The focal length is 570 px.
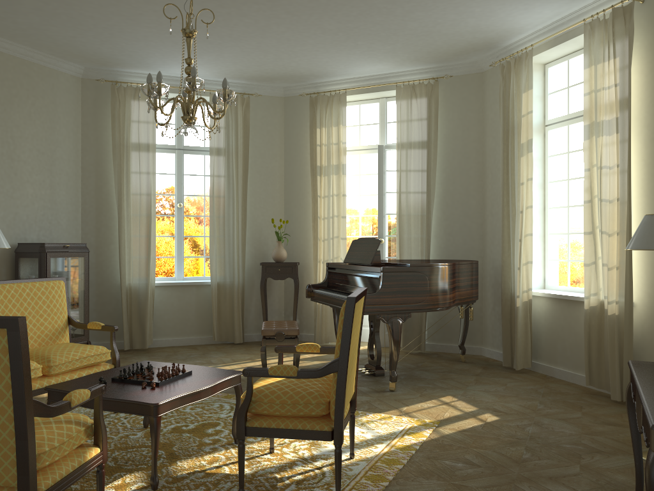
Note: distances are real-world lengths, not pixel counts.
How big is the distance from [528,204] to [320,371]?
152 inches

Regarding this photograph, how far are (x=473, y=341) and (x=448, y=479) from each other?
3.93 m

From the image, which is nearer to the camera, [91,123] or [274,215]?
[91,123]

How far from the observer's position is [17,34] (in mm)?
6028

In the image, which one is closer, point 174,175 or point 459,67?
point 459,67

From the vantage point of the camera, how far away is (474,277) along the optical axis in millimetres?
6142

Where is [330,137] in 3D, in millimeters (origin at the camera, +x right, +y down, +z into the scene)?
(48, -1467, 7673)

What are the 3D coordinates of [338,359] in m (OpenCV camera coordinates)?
(0.06, 0.60, 2.96)

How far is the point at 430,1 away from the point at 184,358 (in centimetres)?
475

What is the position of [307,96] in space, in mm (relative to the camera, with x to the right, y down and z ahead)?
(-275, -2099, 8006)

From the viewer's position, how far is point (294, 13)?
18.0ft

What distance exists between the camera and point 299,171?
26.5 feet

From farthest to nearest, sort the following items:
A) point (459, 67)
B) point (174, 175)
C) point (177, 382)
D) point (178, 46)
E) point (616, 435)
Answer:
1. point (174, 175)
2. point (459, 67)
3. point (178, 46)
4. point (616, 435)
5. point (177, 382)

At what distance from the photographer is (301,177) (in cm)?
805

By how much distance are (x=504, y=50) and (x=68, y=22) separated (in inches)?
185

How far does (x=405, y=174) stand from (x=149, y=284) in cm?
356

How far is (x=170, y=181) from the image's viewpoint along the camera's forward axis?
26.0 ft

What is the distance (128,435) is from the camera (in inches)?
158

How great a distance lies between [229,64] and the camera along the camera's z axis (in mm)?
7028

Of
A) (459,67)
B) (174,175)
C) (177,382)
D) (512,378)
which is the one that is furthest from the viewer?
(174,175)

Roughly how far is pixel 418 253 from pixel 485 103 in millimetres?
2019

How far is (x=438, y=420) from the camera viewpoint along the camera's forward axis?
4.39 metres

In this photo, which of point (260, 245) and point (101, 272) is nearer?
point (101, 272)
